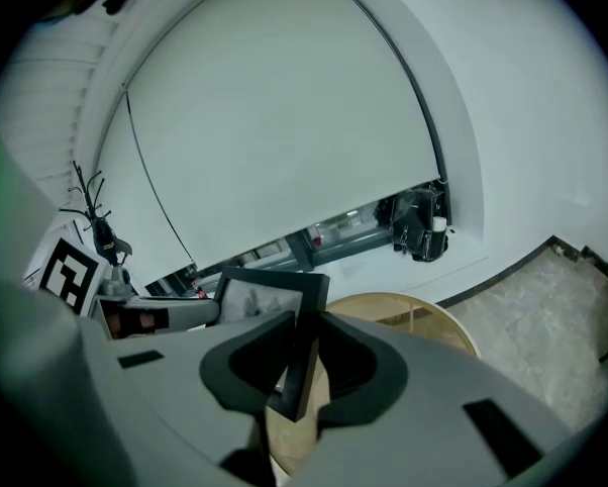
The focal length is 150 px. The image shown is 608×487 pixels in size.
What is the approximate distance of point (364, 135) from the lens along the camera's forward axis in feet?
1.883

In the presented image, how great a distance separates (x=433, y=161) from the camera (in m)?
0.560

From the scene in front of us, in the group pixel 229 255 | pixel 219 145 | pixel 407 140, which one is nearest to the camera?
pixel 407 140

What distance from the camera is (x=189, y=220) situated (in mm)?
891

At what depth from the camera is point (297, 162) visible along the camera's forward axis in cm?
66.8

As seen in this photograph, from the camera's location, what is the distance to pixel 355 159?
627mm

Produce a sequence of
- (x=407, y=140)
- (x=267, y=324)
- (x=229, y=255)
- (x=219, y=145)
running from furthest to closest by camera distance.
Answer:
(x=229, y=255)
(x=219, y=145)
(x=407, y=140)
(x=267, y=324)

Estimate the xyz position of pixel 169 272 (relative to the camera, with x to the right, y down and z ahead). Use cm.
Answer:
(-128.6, 27.9, 119.1)

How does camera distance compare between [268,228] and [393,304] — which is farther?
[268,228]

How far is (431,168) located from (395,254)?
1.588 feet

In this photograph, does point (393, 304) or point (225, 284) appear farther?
point (393, 304)

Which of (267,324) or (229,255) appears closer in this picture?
(267,324)

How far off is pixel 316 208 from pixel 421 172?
565mm

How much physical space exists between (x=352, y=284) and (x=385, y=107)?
84.3cm

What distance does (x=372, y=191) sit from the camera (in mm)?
680

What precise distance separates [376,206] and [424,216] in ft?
1.564

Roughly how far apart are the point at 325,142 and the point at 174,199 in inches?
39.75

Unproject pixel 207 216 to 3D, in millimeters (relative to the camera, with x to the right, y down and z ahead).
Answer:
(-597, -163, 859)

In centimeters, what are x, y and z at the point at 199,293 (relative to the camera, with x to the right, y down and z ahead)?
(-80.3, 38.5, 102.8)

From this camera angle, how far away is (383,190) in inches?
26.35

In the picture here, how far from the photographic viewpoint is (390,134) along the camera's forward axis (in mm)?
550

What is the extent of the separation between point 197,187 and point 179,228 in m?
0.378

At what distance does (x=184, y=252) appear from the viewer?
3.392 feet
